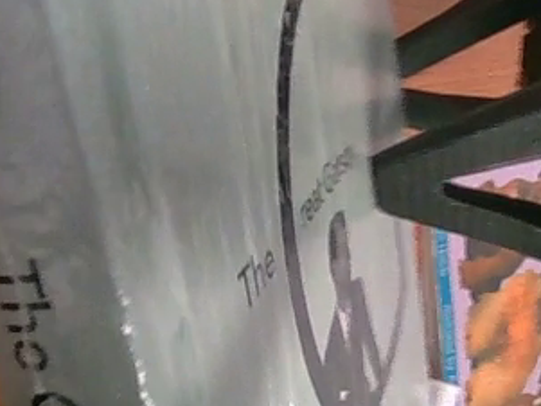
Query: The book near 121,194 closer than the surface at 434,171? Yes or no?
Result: Yes.
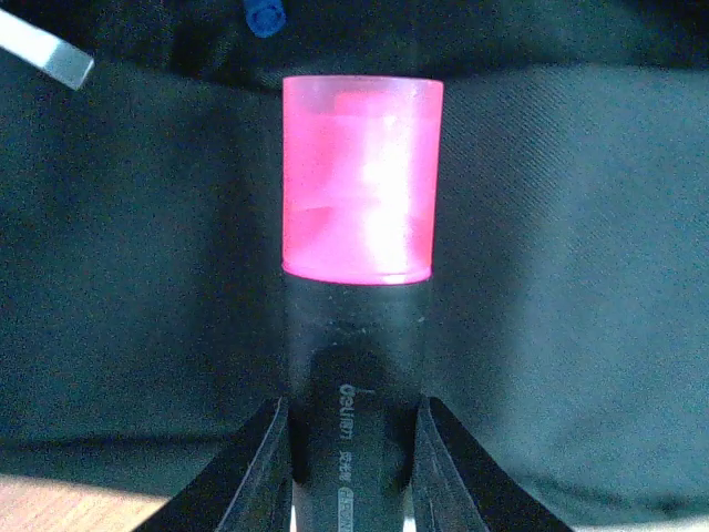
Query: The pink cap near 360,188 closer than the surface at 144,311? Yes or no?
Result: Yes.
